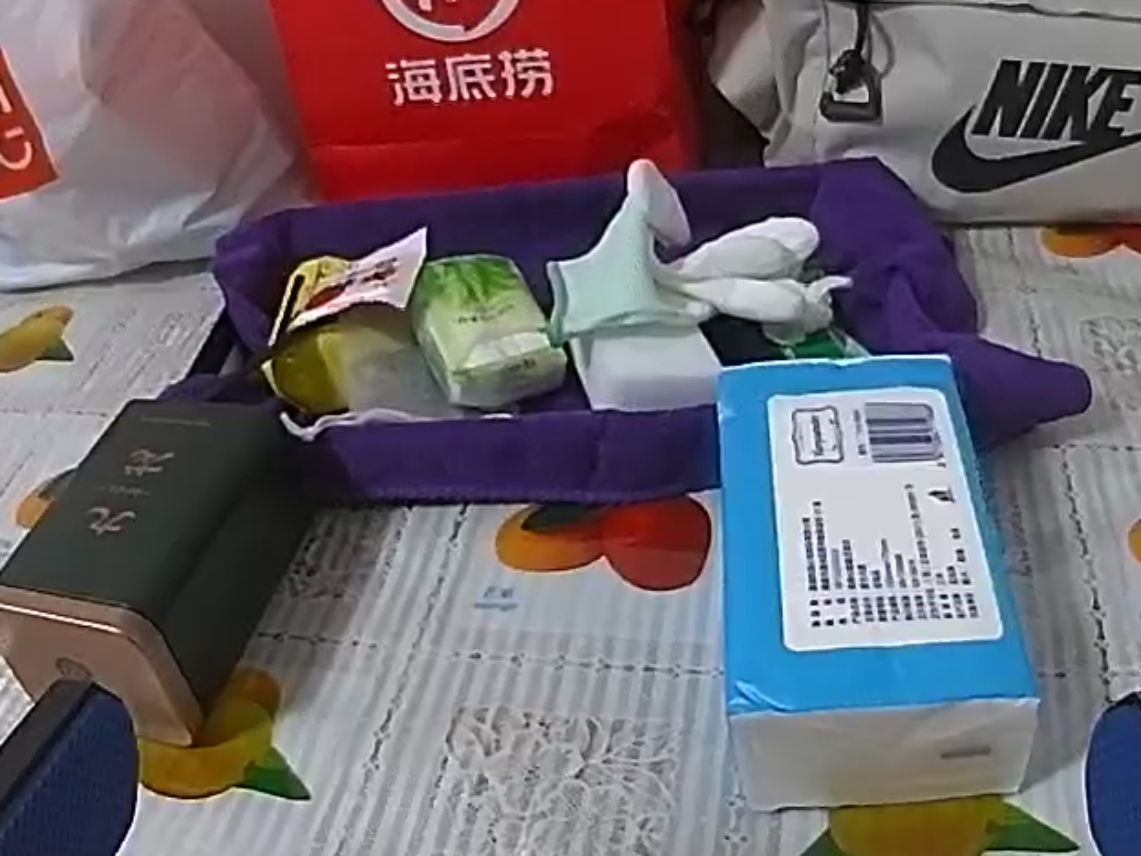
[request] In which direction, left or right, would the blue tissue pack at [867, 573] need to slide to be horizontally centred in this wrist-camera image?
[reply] Left.
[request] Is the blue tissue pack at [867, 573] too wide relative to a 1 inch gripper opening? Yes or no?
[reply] Yes.
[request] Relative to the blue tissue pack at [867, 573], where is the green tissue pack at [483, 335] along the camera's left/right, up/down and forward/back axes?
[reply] 5.3 inches left / 3.0 inches up / 6.6 inches forward.
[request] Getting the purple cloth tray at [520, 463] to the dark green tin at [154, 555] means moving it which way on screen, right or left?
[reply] Left.
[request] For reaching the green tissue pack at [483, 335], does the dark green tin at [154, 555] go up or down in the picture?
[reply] Up.
